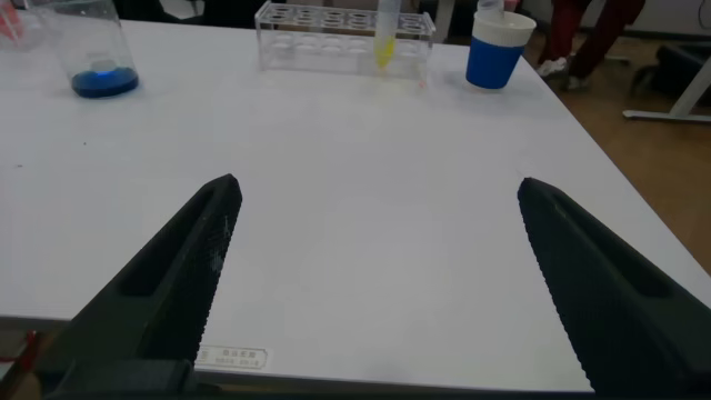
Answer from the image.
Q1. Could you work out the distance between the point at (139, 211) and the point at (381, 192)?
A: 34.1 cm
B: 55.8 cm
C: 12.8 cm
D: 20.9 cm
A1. D

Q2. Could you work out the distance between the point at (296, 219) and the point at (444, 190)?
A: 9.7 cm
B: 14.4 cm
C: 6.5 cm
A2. B

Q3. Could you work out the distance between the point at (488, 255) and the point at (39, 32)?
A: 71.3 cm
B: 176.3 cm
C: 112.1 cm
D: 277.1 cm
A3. A

